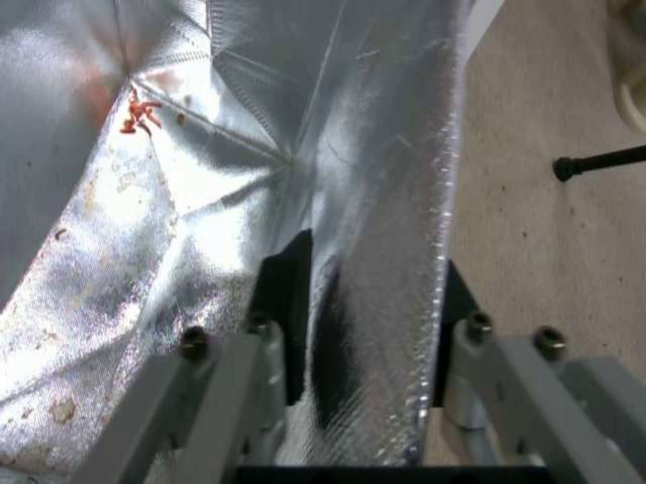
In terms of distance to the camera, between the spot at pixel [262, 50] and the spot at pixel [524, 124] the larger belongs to the spot at pixel [524, 124].
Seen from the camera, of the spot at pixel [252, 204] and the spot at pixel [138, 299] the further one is the spot at pixel [252, 204].
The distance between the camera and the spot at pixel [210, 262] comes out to thirteen inches.
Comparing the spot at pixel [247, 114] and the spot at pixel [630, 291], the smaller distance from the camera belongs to the spot at pixel [247, 114].
